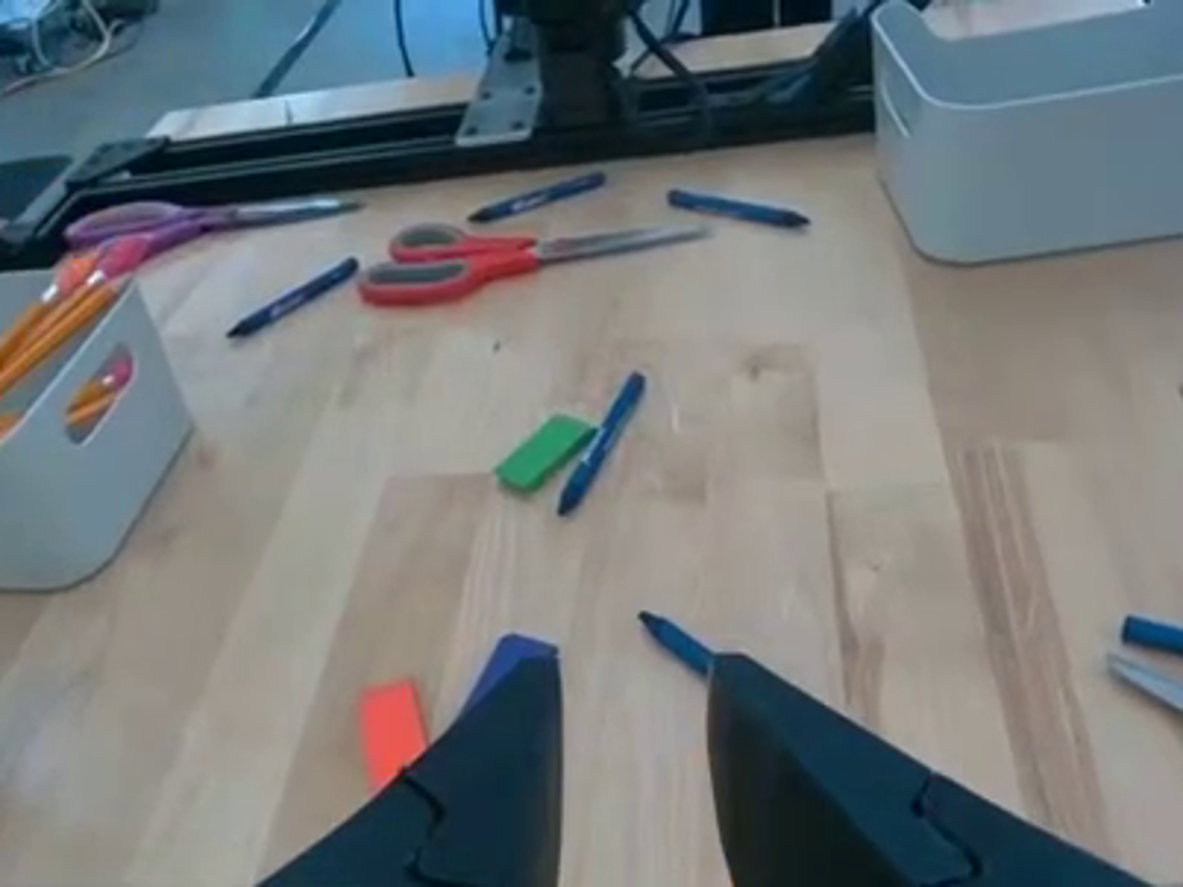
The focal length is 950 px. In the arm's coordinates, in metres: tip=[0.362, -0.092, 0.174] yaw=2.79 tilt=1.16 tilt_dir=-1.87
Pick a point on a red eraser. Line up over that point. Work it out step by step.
Red eraser: pixel (388, 729)
Where the gripper would land: below the picture
Offset right in the picture: about -0.092 m
Offset up in the picture: about 0.125 m
Picture right, in the arm's axes = (cos(yaw), sin(yaw)) = (cos(2.79), sin(2.79)) = (-0.939, 0.344)
Picture up, in the arm's axes = (-sin(yaw), cos(yaw)) = (-0.344, -0.939)
Move = offset right * picture right + offset up * picture up = -0.092 * (-0.939, 0.344) + 0.125 * (-0.344, -0.939) = (0.043, -0.149) m
New position = tip + move = (0.362, -0.092) + (0.043, -0.149) = (0.405, -0.241) m
Distance to move = sqrt(0.043^2 + (-0.149)^2) = 0.155 m
Lined up before moving (within 0.02 m)? 0.155 >= 0.02, so no
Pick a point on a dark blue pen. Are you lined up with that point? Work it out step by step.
Dark blue pen: pixel (609, 439)
Where the gripper would land: below the picture
Offset right in the picture: about -0.008 m
Offset up in the picture: about 0.263 m
Picture right, in the arm's axes = (cos(yaw), sin(yaw)) = (cos(2.79), sin(2.79)) = (-0.939, 0.344)
Picture up, in the arm's axes = (-sin(yaw), cos(yaw)) = (-0.344, -0.939)
Move = offset right * picture right + offset up * picture up = -0.008 * (-0.939, 0.344) + 0.263 * (-0.344, -0.939) = (-0.083, -0.250) m
New position = tip + move = (0.362, -0.092) + (-0.083, -0.250) = (0.279, -0.342) m
Distance to move = sqrt((-0.083)^2 + (-0.250)^2) = 0.263 m
Lined up (within 0.02 m)? 0.263 >= 0.02, so no
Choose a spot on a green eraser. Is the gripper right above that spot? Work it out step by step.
Green eraser: pixel (544, 450)
Where the gripper would land: below the picture
Offset right in the picture: about -0.037 m
Offset up in the picture: about 0.259 m
Picture right, in the arm's axes = (cos(yaw), sin(yaw)) = (cos(2.79), sin(2.79)) = (-0.939, 0.344)
Picture up, in the arm's axes = (-sin(yaw), cos(yaw)) = (-0.344, -0.939)
Move = offset right * picture right + offset up * picture up = -0.037 * (-0.939, 0.344) + 0.259 * (-0.344, -0.939) = (-0.054, -0.256) m
New position = tip + move = (0.362, -0.092) + (-0.054, -0.256) = (0.308, -0.348) m
Distance to move = sqrt((-0.054)^2 + (-0.256)^2) = 0.262 m
Lined up (within 0.02 m)? 0.262 >= 0.02, so no
